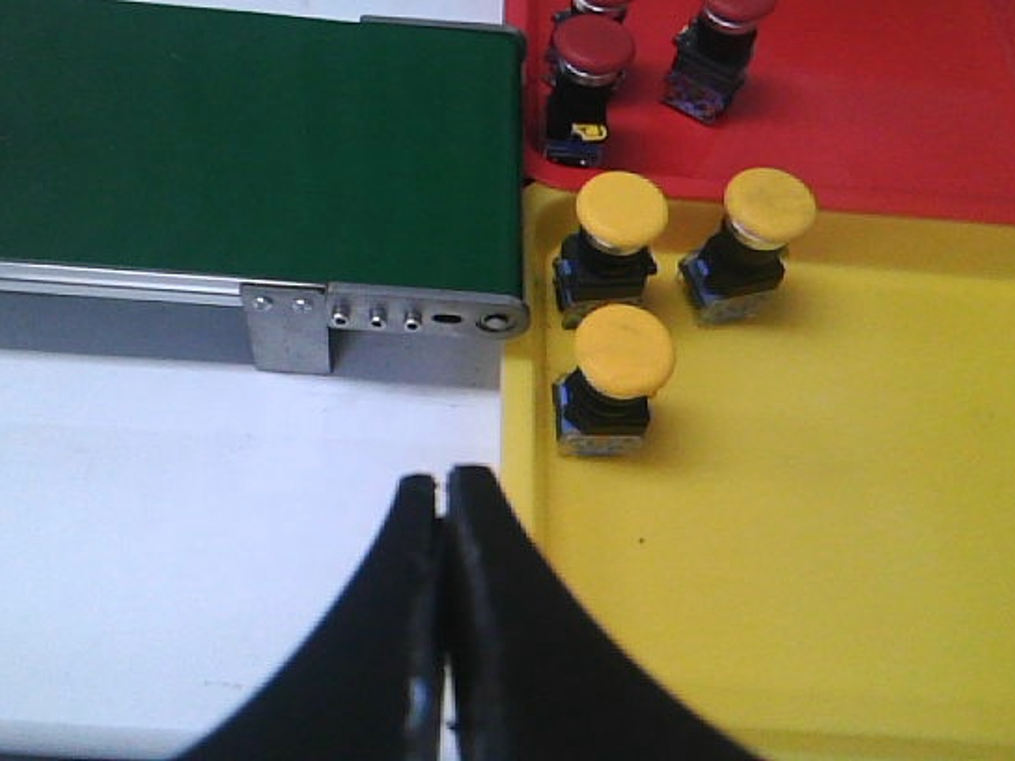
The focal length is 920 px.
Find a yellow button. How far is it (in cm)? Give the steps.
Position in the image: (622, 342)
Edges: (575, 351), (674, 351)
Size in the image = 674 - 575 = 99 px
Actual size ≈ 3.6 cm
Depth = focal length * actual size / size in the image = 920 * 3.6 / 99 = 33.5 cm
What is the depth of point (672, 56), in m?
0.534
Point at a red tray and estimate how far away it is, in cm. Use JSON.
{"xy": [890, 90], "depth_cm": 53.0}
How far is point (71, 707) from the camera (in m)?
0.334
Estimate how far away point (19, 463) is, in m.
0.382
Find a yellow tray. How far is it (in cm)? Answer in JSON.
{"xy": [812, 554], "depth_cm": 37.7}
